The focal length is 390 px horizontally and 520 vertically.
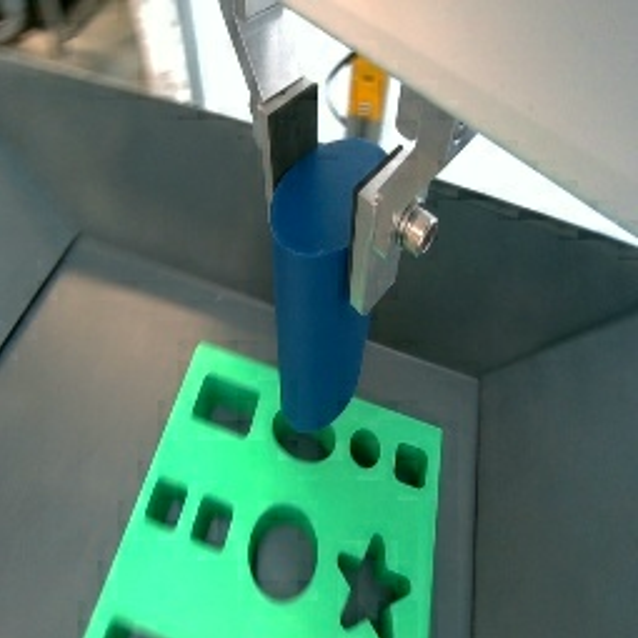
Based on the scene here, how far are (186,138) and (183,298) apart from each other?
14.1 centimetres

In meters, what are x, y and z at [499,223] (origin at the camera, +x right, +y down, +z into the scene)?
(0.153, -0.061, 0.333)

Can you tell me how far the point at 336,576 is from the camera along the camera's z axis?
0.29m

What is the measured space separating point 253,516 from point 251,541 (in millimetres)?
15

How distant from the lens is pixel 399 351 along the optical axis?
0.43 m

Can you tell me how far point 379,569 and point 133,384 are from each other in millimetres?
273

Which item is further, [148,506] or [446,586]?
[446,586]

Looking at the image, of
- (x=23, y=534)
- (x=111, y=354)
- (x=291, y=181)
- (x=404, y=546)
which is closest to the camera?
(x=291, y=181)

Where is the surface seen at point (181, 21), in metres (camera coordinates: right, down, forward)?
(-0.139, -0.225, 0.387)

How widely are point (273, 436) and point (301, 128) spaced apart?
23.2 centimetres

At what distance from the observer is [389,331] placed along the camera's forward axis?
0.43 meters

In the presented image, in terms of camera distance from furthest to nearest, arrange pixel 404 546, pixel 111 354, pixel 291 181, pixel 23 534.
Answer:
1. pixel 111 354
2. pixel 23 534
3. pixel 404 546
4. pixel 291 181

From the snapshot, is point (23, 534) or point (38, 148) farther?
point (38, 148)

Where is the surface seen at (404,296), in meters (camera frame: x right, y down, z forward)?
(0.086, -0.017, 0.400)

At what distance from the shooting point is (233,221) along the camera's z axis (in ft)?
1.33

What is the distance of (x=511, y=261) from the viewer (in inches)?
13.65

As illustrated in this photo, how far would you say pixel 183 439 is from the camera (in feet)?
1.06

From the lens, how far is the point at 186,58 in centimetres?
39.6

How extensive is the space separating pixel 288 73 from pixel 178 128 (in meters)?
0.27

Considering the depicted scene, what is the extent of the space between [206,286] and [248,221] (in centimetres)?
9.2

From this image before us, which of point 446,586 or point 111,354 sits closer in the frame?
point 446,586

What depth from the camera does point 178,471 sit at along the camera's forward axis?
0.31 m

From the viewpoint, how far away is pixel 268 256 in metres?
0.42
